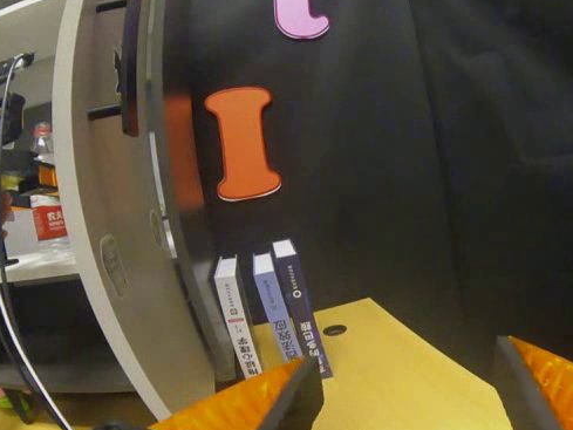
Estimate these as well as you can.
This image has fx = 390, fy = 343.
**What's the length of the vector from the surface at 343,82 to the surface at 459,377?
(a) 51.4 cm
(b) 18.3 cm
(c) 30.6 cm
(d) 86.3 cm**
d

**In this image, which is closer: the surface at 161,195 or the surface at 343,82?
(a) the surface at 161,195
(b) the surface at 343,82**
a

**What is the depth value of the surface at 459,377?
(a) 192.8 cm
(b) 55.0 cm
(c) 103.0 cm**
b

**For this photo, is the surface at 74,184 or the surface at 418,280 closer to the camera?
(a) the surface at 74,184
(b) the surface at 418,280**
a

